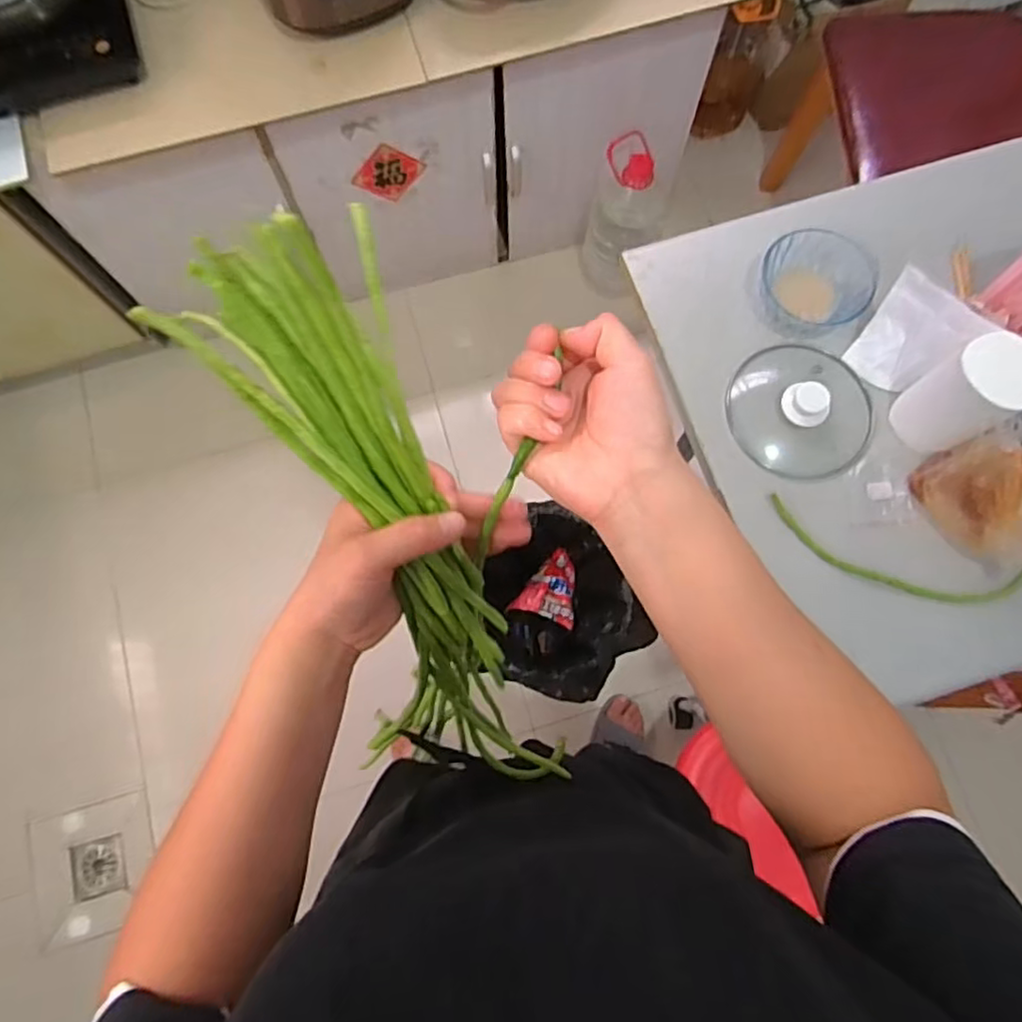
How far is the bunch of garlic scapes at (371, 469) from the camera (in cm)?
39.9
